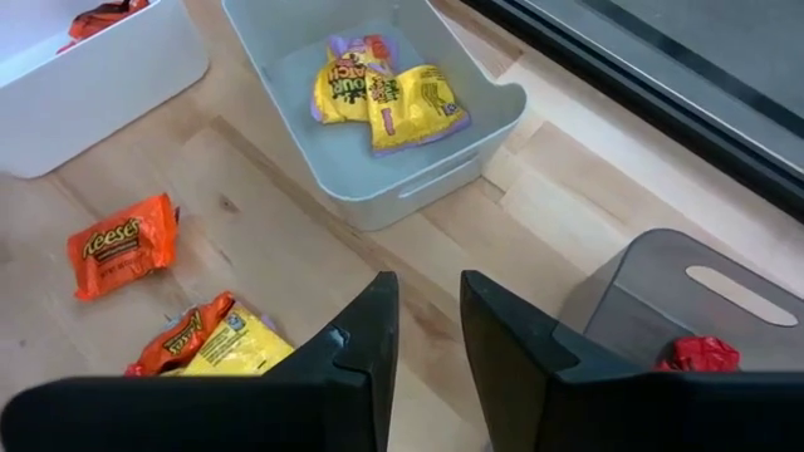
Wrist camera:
<question>From the camera's view, which way should the gripper move to get away from the orange foil packet at 122,242: left or right?</question>
<answer>right</answer>
<question>Which half of the photo would a careless crop have to discard to lose the part of the translucent grey handled bin at 704,314, right or left?</question>
<answer>right</answer>
